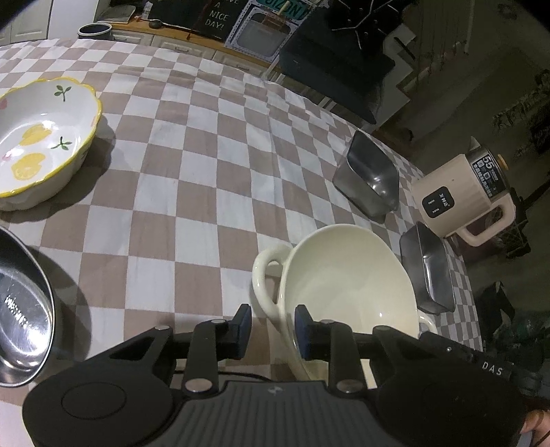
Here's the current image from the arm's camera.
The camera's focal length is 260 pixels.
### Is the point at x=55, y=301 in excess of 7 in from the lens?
no

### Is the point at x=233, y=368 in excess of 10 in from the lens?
no

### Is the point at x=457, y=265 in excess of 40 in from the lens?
no

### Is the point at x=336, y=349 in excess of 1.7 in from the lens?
yes

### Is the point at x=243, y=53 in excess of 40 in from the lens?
yes

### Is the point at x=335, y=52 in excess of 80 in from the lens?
no

